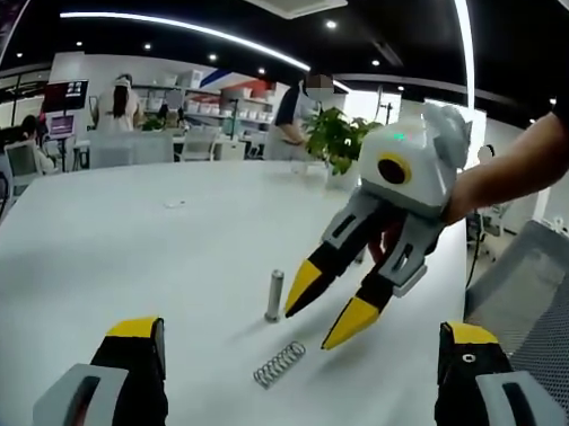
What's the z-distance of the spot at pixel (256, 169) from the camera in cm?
~112.4 centimeters

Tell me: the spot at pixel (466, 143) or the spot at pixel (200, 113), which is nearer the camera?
the spot at pixel (466, 143)

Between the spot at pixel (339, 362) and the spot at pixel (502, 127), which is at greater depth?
the spot at pixel (502, 127)

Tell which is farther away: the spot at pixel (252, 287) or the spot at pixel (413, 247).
the spot at pixel (252, 287)

